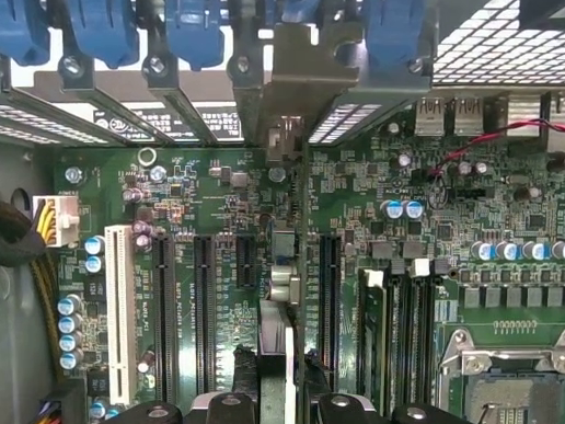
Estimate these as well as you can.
<question>Estimate the distance between the camera and the green motherboard at (390, 184). A rough figure will do.</question>
<answer>About 216 millimetres from the camera.</answer>
<question>depth from camera for the square silver CPU socket at (505, 387)
A rough figure will do.</question>
<answer>Depth: 220 millimetres.</answer>
<question>Estimate depth: the point at (355, 351). A rough figure will do.</question>
<answer>216 millimetres or so.</answer>
<question>the point at (408, 163) or the point at (520, 65) nearer to camera</question>
<answer>Looks like the point at (520, 65).</answer>
<question>Camera-to-point at (148, 150) range? A rough figure will do.</question>
<answer>Looks like 208 millimetres.</answer>
<question>The point at (2, 16) closer than the point at (295, 201)?</question>
<answer>Yep.</answer>
<question>the depth at the point at (212, 350)? A rough figure will do.</question>
<answer>About 212 millimetres from the camera.</answer>
<question>Can you estimate how far the square silver CPU socket at (505, 387) is from the green motherboard at (390, 184)? A rough figure will do.</question>
<answer>Somewhere around 119 millimetres.</answer>
